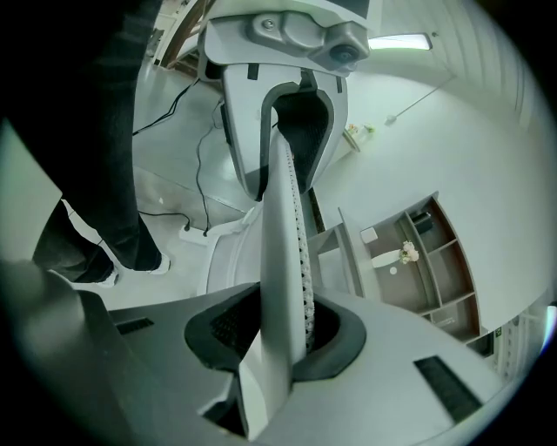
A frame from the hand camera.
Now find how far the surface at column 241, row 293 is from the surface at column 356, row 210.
121.6cm
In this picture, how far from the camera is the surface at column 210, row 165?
73.8cm
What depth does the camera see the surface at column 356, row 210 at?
106.5cm
